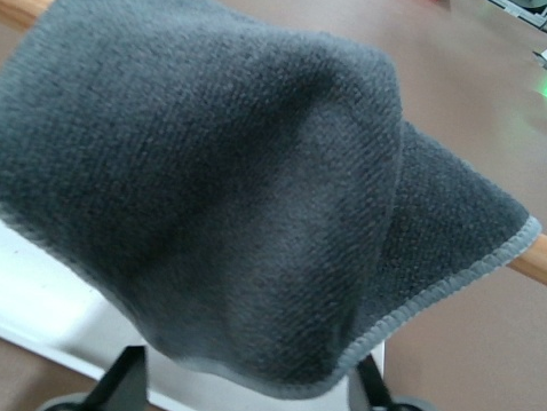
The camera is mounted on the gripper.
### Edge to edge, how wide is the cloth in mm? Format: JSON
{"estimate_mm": 126}

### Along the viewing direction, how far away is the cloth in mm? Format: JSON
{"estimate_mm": 109}

